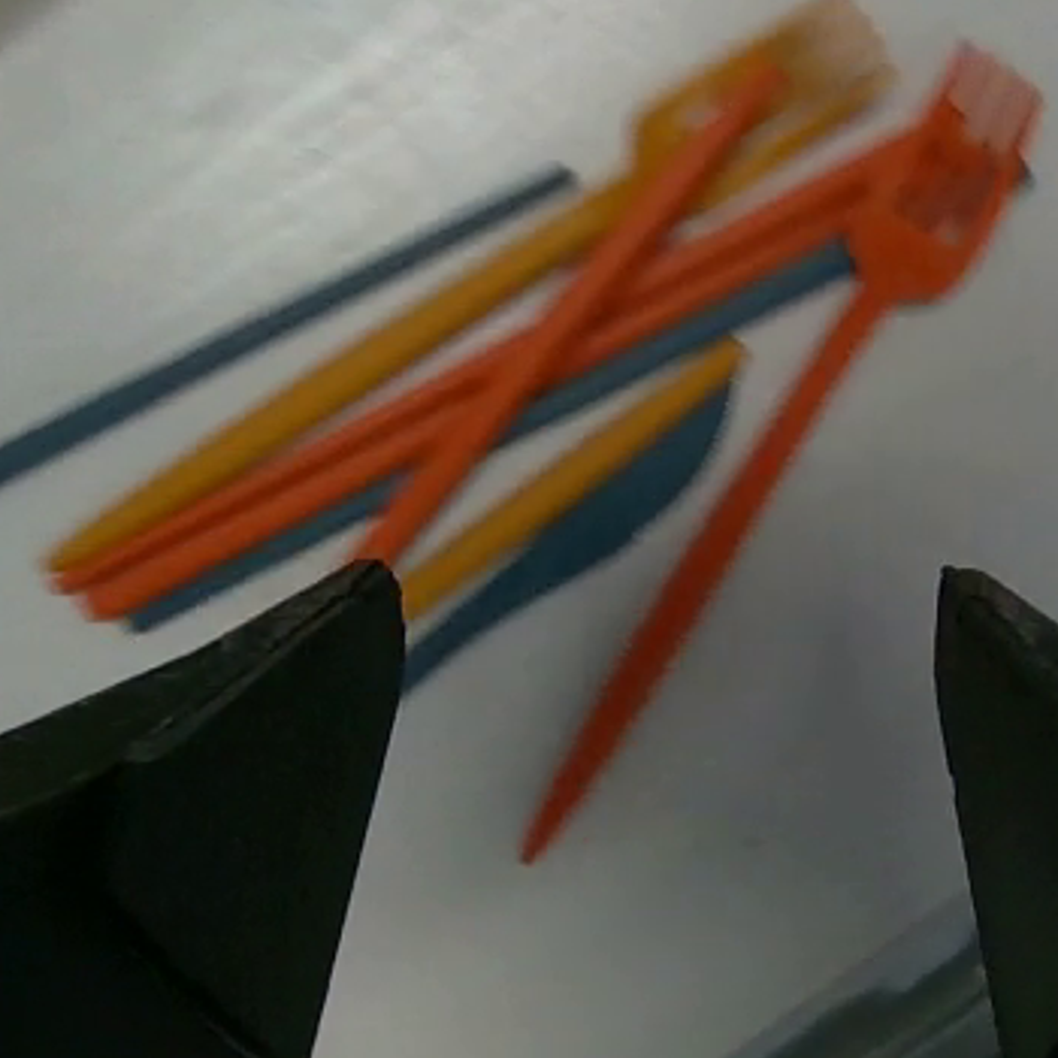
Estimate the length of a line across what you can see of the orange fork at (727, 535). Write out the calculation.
Actual size ≈ 17.6 cm
Edge pixels: (524, 859), (1016, 77)
Size in pixels = √((1016 - 524)² + (859 - 77)²) = 924 px
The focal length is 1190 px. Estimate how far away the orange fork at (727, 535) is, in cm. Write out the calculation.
Distance from the camera = focal length × actual size / size in pixels = 1190 × 17.6 / 924 = 22.7 cm
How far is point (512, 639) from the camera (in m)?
0.23
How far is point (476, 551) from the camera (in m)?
0.22
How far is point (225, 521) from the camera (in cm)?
21.7
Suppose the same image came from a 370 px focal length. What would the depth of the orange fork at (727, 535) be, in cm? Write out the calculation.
Distance from the camera = focal length × actual size / size in pixels = 370 × 17.6 / 924 = 7.0 cm
